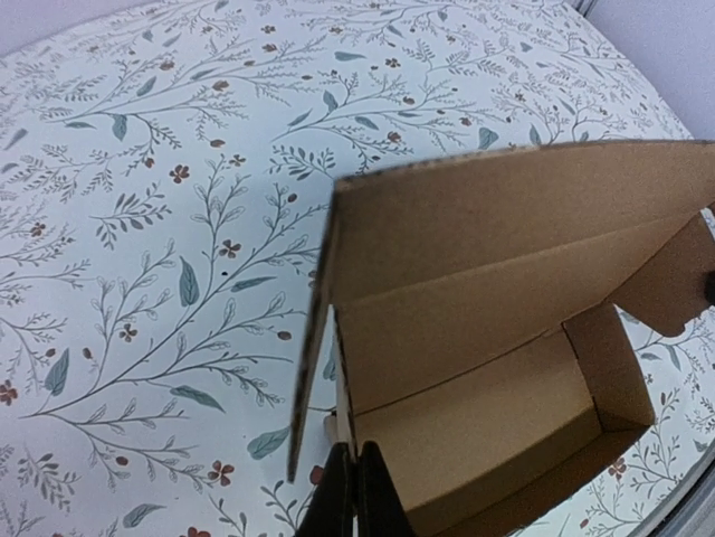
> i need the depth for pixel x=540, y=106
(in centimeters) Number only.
35.9
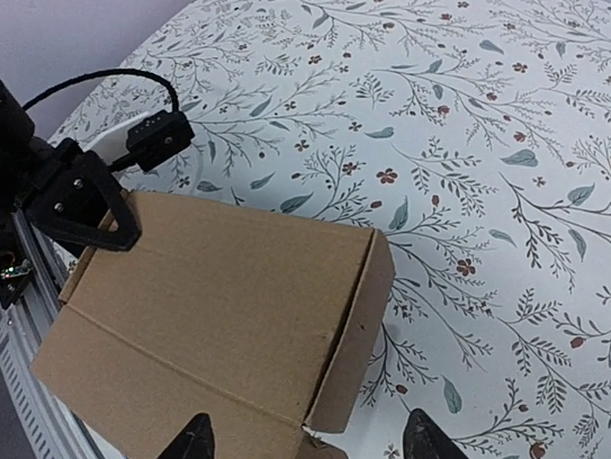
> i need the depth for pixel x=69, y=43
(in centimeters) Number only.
54.8
